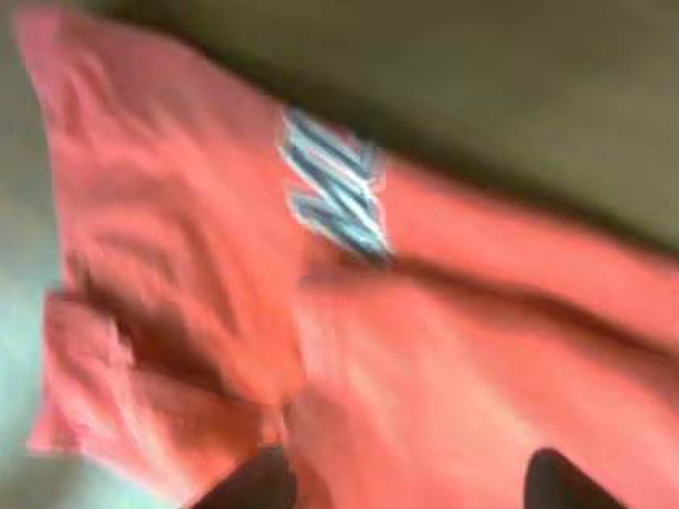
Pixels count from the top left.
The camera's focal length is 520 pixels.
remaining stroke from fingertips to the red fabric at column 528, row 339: 81mm
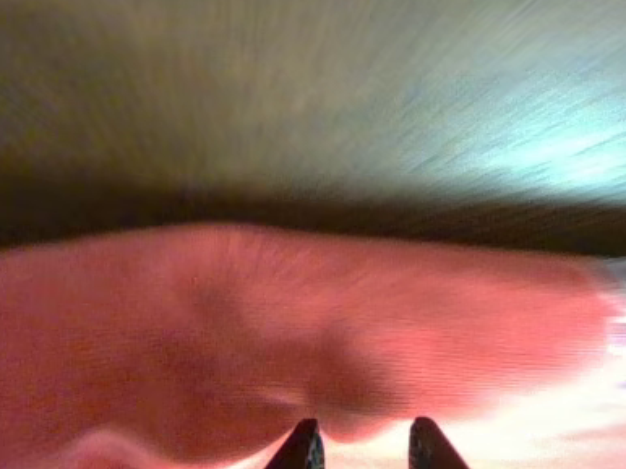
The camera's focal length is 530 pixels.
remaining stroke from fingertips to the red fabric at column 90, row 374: 9mm
